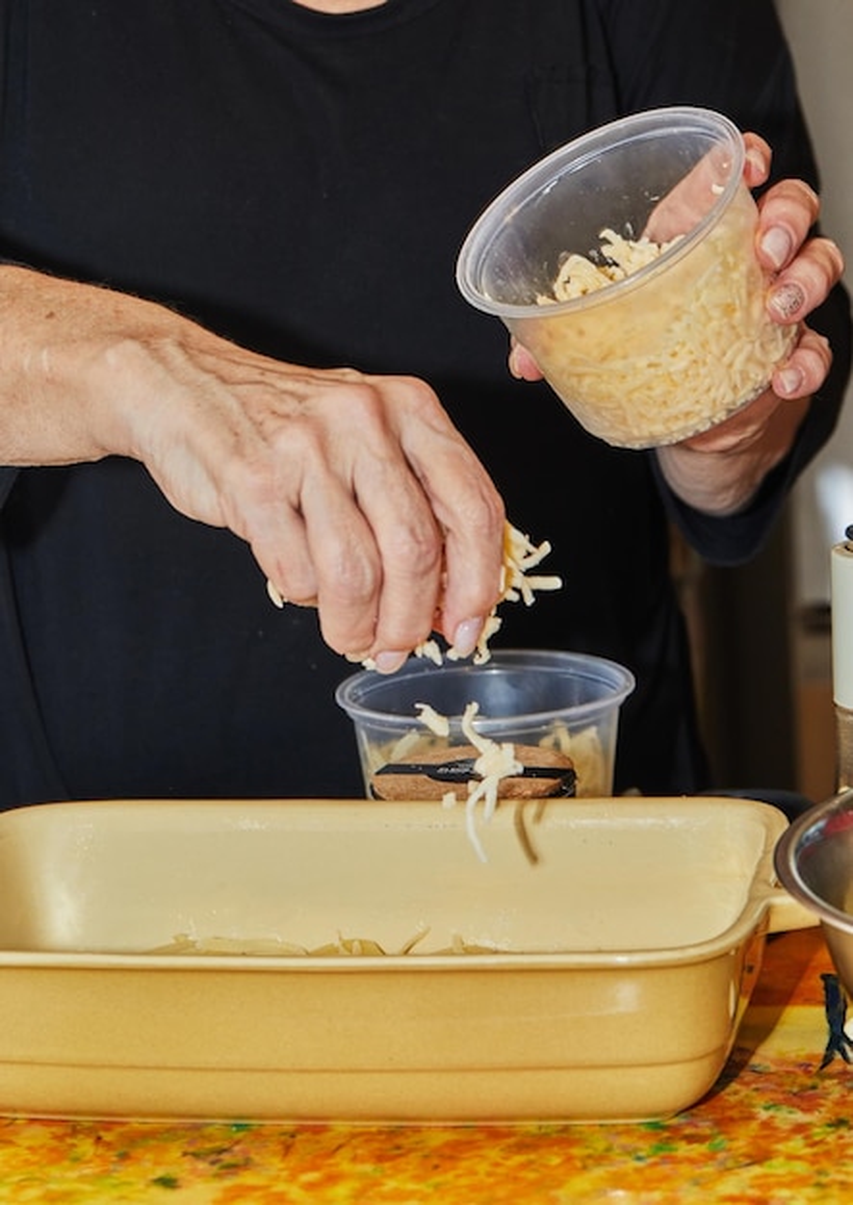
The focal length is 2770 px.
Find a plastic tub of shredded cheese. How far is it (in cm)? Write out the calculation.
Location: (634, 278)
Opposite edges: (588, 135), (688, 435)
Apparent span = sqrt((688 - 588)**2 + (435 - 135)**2) = 316 px
True span ~ 11.3 cm
Distance = focal length * true span / apparent span = 2770 * 11.3 / 316 = 99.1 cm
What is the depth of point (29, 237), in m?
1.217
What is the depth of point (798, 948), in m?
1.006
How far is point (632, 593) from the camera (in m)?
1.316
